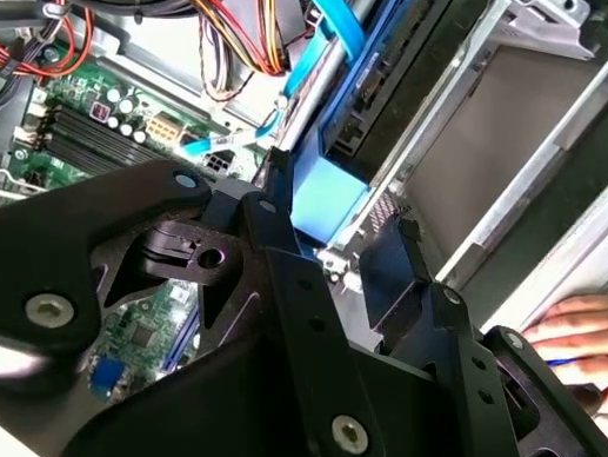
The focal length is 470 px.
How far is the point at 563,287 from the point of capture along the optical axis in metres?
0.383

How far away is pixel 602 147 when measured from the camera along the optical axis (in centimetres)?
15.5

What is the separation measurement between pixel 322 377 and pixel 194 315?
1.057 feet

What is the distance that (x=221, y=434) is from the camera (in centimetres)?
6.2

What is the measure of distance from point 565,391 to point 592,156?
0.296 feet

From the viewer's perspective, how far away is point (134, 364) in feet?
1.310

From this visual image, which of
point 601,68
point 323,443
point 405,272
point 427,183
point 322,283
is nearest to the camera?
point 323,443

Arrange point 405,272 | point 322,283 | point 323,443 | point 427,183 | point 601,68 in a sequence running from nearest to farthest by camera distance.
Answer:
point 323,443 < point 322,283 < point 405,272 < point 601,68 < point 427,183

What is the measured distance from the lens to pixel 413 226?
149 millimetres

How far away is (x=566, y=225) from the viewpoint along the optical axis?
0.168m

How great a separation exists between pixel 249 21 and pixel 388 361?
0.236 meters

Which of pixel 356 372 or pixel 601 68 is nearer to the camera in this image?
pixel 356 372

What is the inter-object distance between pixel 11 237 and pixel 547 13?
0.564 feet

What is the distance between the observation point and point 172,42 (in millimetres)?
301

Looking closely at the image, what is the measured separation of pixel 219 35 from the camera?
10.56 inches

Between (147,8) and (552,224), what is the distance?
21.9cm

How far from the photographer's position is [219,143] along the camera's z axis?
0.266 m

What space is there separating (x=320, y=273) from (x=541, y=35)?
0.150 metres

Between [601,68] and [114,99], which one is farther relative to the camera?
[114,99]

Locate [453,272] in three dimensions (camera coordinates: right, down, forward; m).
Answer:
(0.059, 0.018, 0.183)

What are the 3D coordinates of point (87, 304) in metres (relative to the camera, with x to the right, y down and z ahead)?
(-0.031, 0.011, 0.067)

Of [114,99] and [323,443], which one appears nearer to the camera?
[323,443]

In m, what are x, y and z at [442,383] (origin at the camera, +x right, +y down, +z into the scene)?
(0.027, 0.030, 0.088)
